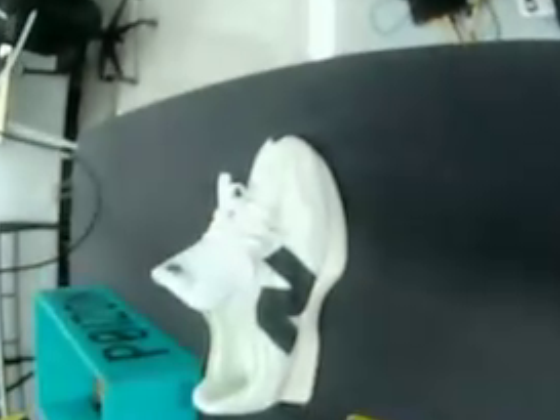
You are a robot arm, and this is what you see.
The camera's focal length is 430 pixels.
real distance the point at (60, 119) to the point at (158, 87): 134.6 cm
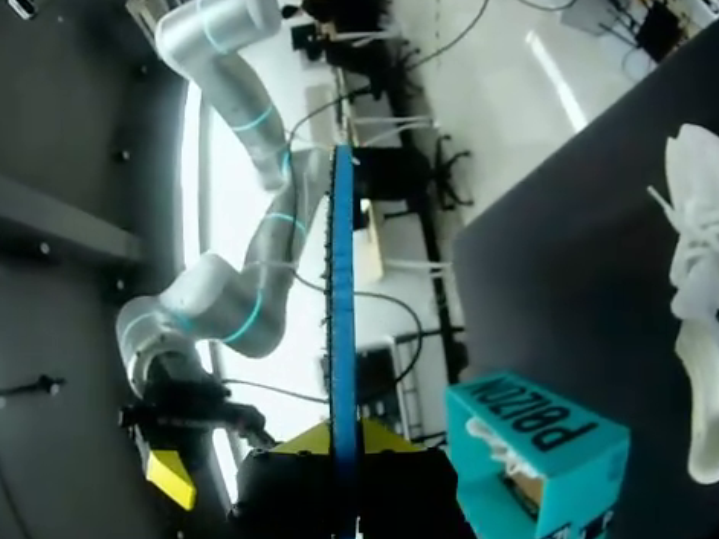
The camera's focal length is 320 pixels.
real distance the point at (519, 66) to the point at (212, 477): 410.8 cm
